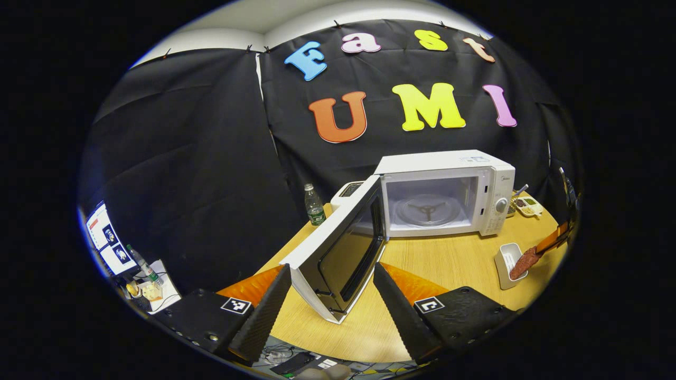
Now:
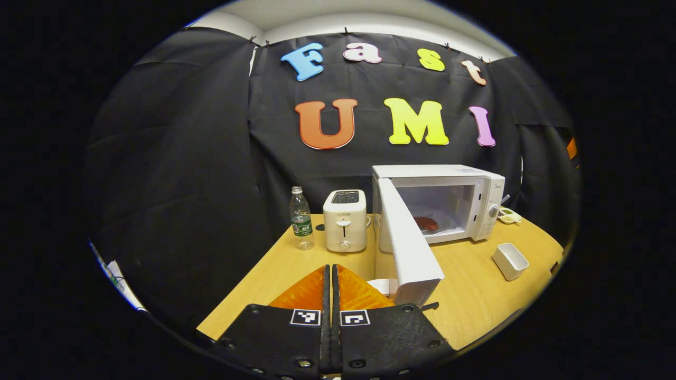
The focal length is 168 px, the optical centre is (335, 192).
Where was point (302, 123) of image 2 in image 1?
[317, 120]
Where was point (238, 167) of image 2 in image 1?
[266, 167]
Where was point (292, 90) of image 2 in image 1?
[302, 90]
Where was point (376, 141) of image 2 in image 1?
[390, 130]
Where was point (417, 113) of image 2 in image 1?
[428, 97]
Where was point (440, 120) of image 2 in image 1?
[453, 101]
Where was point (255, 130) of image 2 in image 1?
[277, 132]
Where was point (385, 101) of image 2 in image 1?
[393, 89]
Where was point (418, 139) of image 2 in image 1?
[432, 124]
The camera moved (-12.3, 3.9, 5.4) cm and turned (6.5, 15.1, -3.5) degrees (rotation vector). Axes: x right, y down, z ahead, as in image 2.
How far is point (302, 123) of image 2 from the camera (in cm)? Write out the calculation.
In image 1: (317, 120)
Lens distortion: too large to triangulate
Depth by eye ≈ 75.7 cm
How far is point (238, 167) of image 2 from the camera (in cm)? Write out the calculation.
In image 1: (266, 167)
Lens distortion: too large to triangulate
Depth by eye ≈ 67.5 cm
